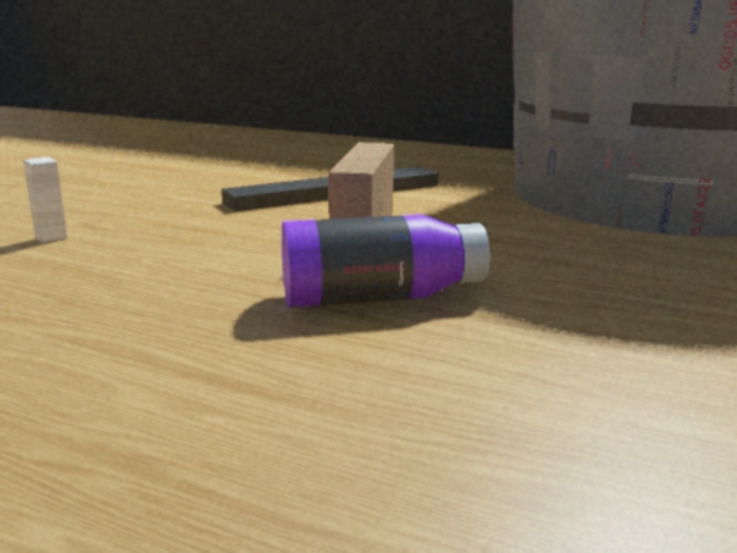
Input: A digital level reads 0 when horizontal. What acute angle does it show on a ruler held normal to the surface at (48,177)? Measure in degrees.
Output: 0°.
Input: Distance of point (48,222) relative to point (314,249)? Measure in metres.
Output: 0.212 m.
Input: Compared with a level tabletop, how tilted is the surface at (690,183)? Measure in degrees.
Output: 85°.
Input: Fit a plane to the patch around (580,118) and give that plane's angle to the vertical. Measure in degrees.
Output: 5°.
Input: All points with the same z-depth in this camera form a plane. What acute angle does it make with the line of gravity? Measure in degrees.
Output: 20°.
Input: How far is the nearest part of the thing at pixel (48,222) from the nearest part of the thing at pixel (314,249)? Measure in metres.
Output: 0.172 m.
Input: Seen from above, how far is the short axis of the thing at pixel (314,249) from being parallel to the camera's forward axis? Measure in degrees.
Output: 12°.
